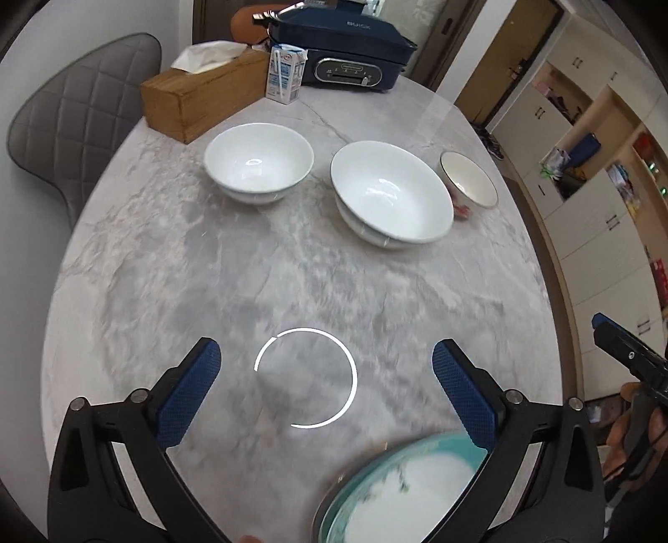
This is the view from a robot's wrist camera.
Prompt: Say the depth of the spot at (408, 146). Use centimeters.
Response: It's 45.8 cm away.

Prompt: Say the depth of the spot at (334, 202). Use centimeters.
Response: It's 34.8 cm away.

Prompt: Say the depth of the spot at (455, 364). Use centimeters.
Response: It's 8.6 cm away.

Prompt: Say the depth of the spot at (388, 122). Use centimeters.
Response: It's 48.5 cm away.

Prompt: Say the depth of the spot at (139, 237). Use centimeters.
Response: It's 26.1 cm away.

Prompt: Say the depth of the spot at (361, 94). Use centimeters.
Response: It's 52.2 cm away.

